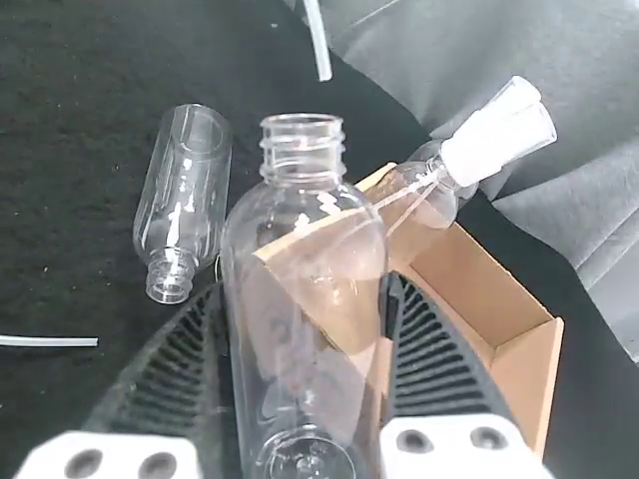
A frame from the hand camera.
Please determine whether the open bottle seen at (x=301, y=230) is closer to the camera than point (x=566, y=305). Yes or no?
Yes
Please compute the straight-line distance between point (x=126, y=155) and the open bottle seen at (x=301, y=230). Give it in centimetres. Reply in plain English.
Straight-line distance, point (x=126, y=155) to the open bottle seen at (x=301, y=230): 19 centimetres.
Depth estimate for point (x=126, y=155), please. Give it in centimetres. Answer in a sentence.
Looking through the camera, point (x=126, y=155) is about 26 centimetres away.
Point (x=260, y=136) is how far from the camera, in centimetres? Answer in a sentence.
The z-distance from the camera to point (x=260, y=136) is 33 centimetres.
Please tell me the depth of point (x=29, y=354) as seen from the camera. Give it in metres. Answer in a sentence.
Relative to the camera, point (x=29, y=354) sits at a depth of 0.17 metres.
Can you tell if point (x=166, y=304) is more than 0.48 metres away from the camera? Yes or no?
No
